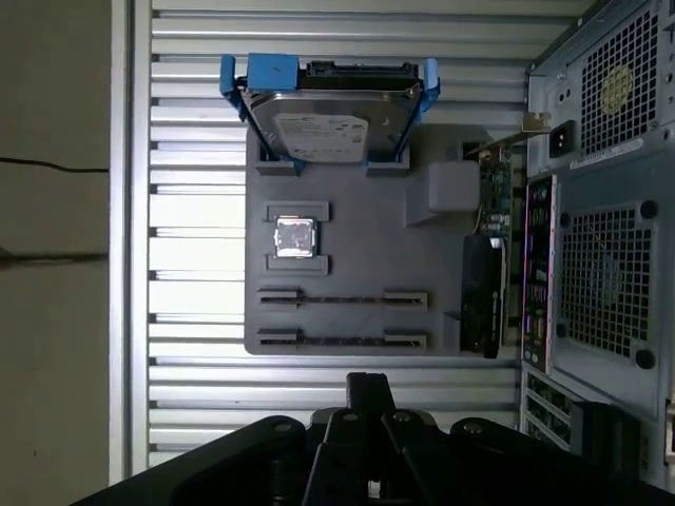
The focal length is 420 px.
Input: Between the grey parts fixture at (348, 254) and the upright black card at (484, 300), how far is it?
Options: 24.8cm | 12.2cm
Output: 12.2cm
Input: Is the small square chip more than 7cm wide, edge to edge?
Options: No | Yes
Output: No
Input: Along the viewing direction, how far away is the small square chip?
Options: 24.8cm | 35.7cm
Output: 35.7cm
